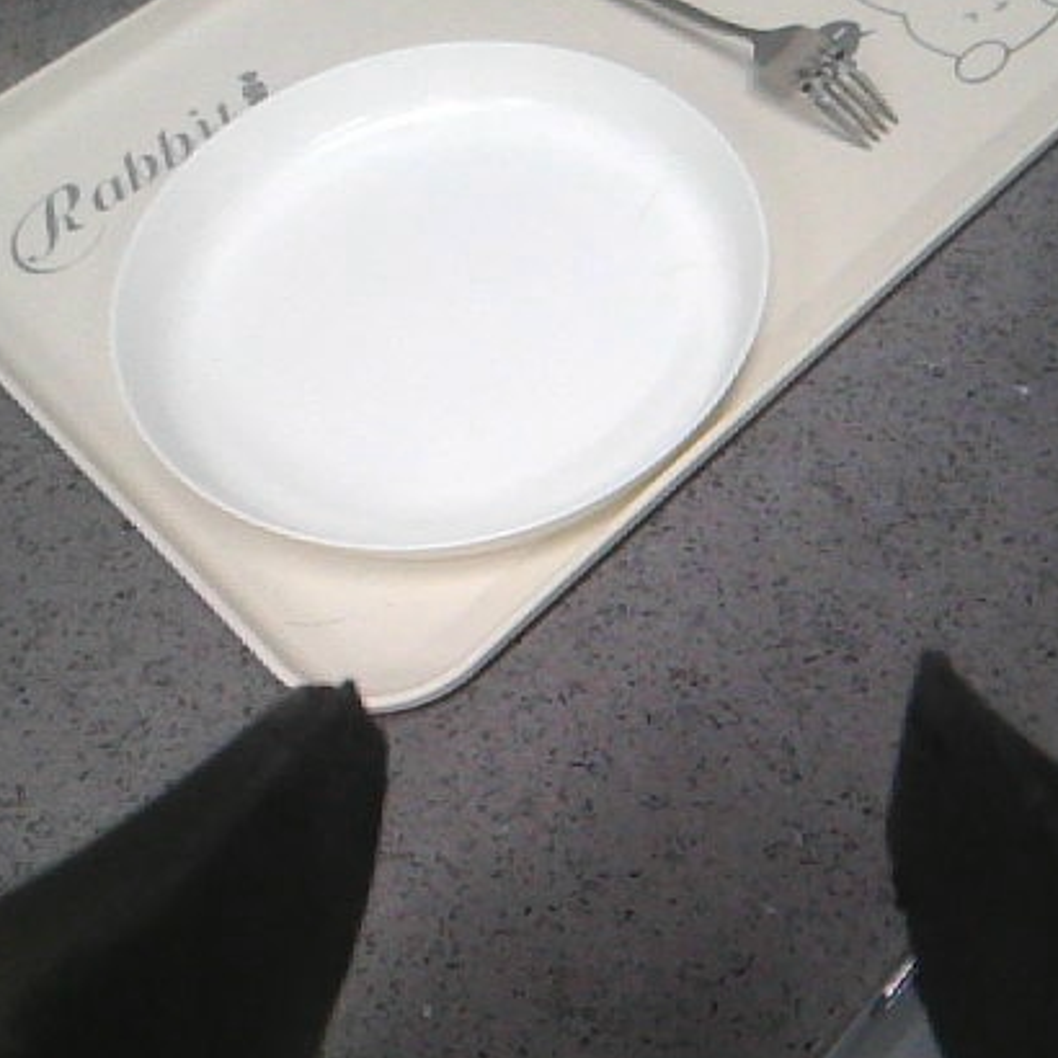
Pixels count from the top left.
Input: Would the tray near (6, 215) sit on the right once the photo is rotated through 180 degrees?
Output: Yes.
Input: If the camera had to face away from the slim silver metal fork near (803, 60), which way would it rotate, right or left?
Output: Left.
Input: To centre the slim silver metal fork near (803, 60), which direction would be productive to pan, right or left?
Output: Right.
